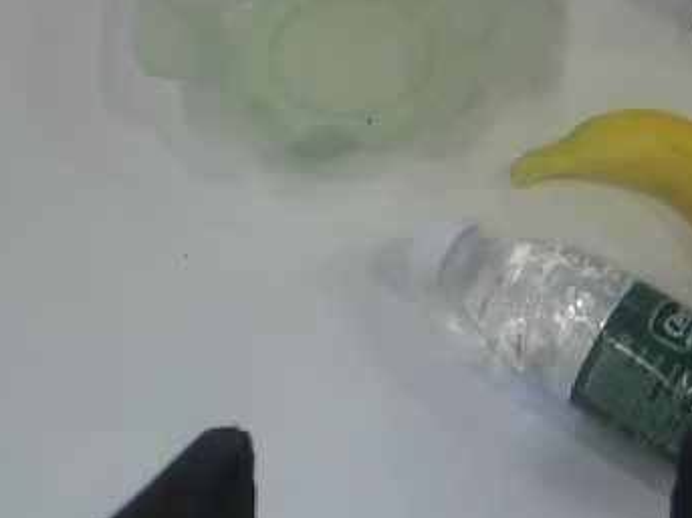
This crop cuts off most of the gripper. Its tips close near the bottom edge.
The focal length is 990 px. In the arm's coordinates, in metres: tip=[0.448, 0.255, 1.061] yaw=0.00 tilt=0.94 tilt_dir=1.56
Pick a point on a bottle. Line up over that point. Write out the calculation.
Bottle: at (618, 345)
Spot straight below the gripper: below the picture
Gap right in the picture ≈ 0.069 m
Gap up in the picture ≈ 0.138 m
Picture right, in the arm's axes = (cos(yaw), sin(yaw)) = (cos(0.00), sin(0.00)) = (1.000, 0.000)
Picture up, in the arm's axes = (-sin(yaw), cos(yaw)) = (0.000, 1.000)
Move = gap right × picture right + gap up × picture up = 0.069 × (1.000, 0.000) + 0.138 × (0.000, 1.000) = (0.069, 0.138) m
Goal = tip + move = (0.448, 0.255) + (0.069, 0.138) = (0.517, 0.393) m
Length of the move = √(0.069² + 0.138²) = 0.154 m
Lined up already (within 0.02 m)? 0.154 ≥ 0.02, so no
